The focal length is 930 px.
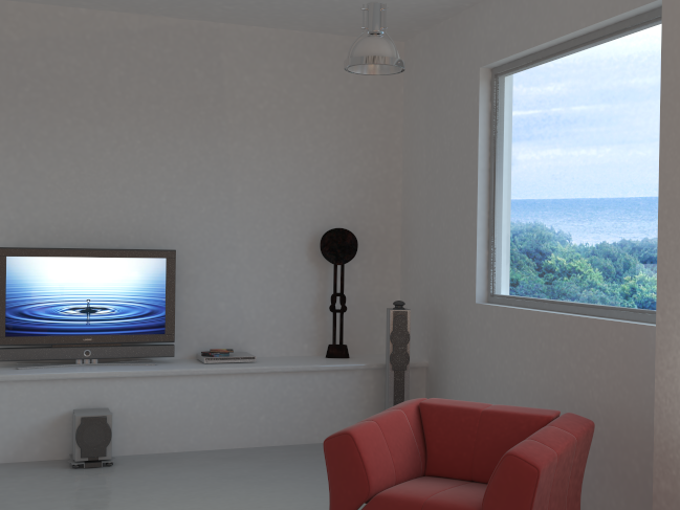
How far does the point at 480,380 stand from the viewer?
6993 mm

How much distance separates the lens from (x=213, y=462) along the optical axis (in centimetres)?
692

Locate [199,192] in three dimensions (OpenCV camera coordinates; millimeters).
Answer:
(-1181, -530, 7890)

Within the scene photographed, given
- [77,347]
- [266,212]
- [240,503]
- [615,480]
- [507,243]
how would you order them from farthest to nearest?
[266,212] > [77,347] > [507,243] > [240,503] > [615,480]

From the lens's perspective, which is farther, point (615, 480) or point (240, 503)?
point (240, 503)

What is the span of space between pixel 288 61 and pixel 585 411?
411 cm

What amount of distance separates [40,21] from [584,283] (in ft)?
15.4

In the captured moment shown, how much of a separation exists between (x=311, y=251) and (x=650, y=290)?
140 inches

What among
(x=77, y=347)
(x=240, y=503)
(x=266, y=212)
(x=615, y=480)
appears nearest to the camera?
(x=615, y=480)

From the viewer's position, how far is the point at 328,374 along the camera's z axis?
765 cm

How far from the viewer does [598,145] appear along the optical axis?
5.80 metres

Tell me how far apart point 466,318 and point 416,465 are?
236 centimetres

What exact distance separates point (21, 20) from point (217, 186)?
2.01 meters

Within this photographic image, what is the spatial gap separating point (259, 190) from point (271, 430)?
2.06 meters

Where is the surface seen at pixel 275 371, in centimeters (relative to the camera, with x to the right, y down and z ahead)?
(-52, 93, 745)

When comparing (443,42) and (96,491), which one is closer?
(96,491)

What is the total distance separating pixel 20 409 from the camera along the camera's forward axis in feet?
22.6

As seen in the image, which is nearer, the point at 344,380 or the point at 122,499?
the point at 122,499

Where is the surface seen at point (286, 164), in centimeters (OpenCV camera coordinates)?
(-46, -79, 814)

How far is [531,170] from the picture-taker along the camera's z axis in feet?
21.6

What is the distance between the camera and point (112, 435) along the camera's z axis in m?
7.09

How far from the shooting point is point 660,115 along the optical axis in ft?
15.5

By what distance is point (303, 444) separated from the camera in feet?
24.8
